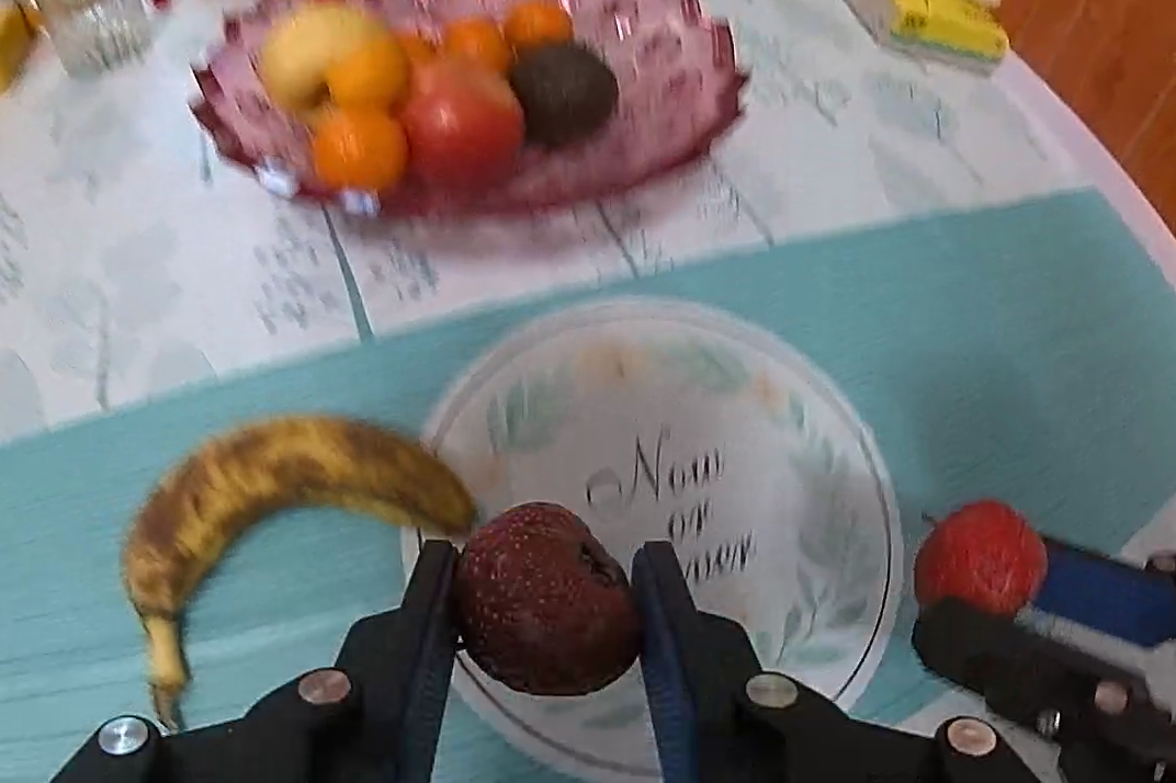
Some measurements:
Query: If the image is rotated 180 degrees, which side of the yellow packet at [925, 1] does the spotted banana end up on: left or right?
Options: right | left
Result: right
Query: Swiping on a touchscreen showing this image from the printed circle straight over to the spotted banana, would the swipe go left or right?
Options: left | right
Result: left
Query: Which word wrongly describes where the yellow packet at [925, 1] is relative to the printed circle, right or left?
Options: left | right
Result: left
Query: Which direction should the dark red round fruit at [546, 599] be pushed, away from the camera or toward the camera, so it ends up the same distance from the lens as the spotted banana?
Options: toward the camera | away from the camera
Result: away from the camera
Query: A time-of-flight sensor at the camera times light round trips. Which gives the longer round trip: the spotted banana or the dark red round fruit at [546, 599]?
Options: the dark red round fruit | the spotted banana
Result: the spotted banana
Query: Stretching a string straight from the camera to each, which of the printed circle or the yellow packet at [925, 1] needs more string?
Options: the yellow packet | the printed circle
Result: the yellow packet
